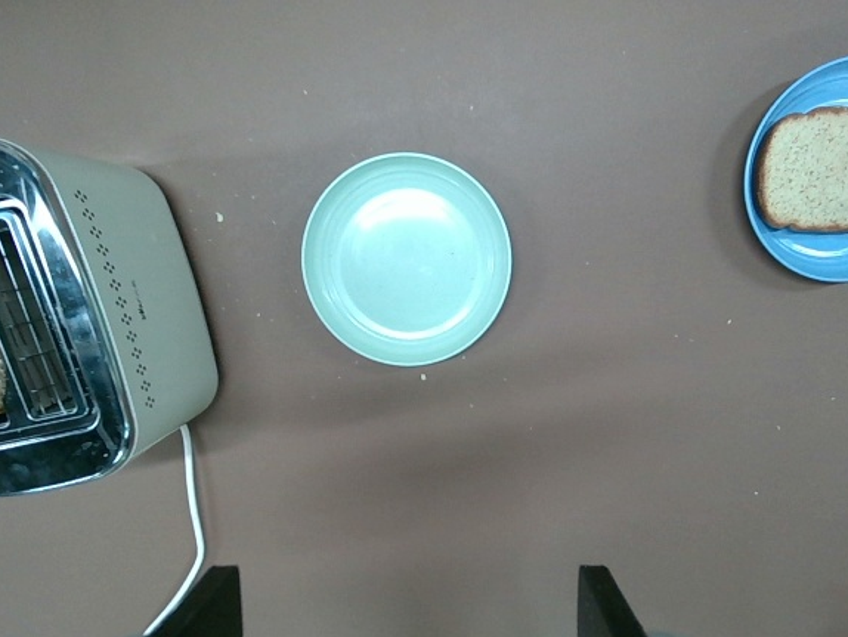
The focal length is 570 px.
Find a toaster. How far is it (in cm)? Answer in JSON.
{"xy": [93, 353], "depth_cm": 40.3}
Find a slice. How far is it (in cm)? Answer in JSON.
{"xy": [835, 163], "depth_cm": 51.8}
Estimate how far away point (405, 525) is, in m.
0.624
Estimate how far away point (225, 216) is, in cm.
55.6
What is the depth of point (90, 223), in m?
0.414
